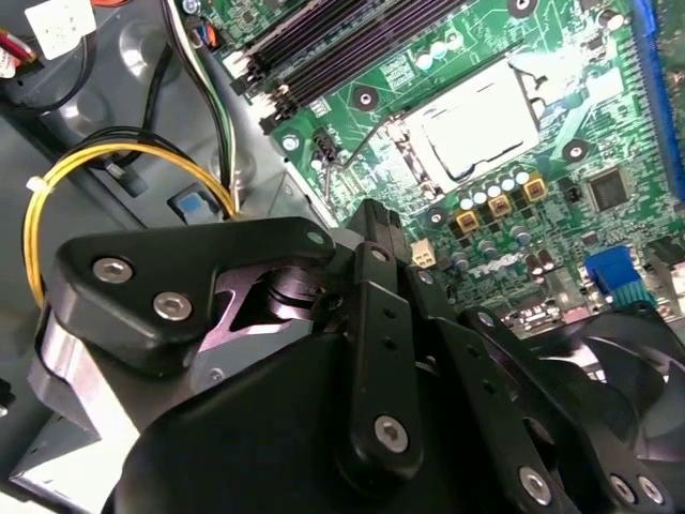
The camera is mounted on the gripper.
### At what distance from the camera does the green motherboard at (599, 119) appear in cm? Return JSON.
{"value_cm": 19.8}

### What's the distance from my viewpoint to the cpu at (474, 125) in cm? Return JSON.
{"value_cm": 19.8}

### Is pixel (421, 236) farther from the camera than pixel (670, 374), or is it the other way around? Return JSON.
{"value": "pixel (421, 236)"}

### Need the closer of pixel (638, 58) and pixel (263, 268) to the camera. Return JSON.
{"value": "pixel (263, 268)"}

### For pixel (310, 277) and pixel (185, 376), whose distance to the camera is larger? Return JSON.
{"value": "pixel (310, 277)"}

